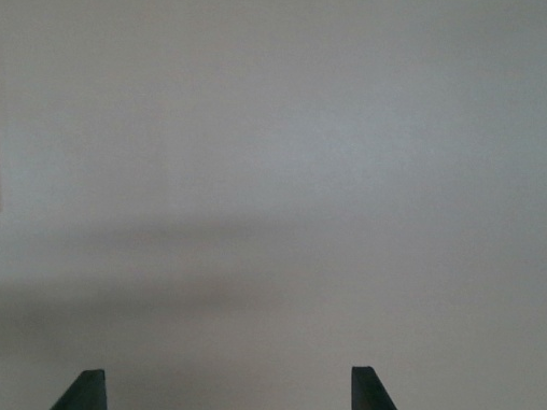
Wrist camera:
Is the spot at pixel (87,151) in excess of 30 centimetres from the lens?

Yes.

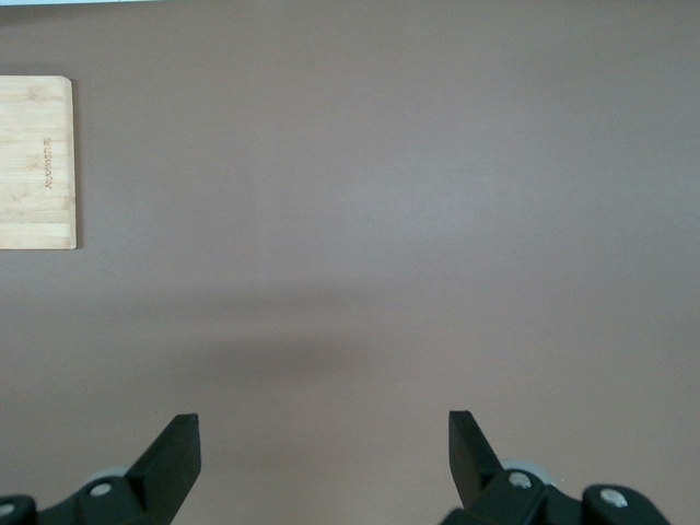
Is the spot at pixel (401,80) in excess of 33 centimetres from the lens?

Yes.

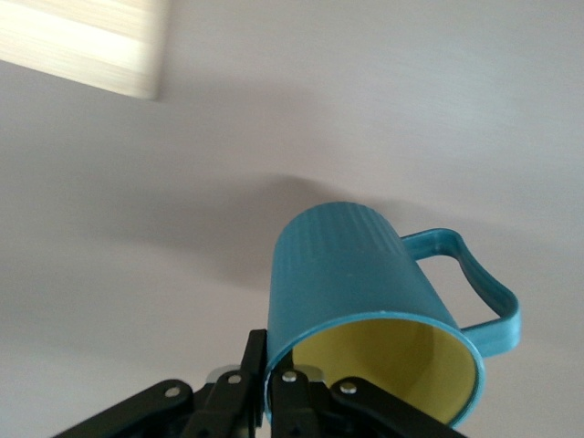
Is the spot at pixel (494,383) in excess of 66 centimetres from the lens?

No.

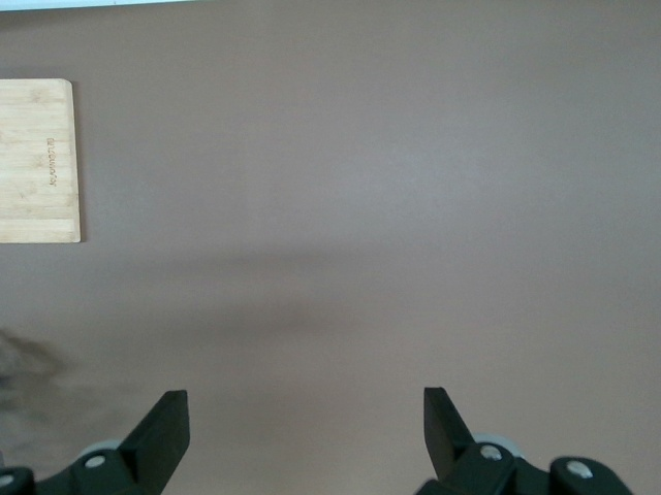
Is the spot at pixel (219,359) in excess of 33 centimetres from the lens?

Yes.

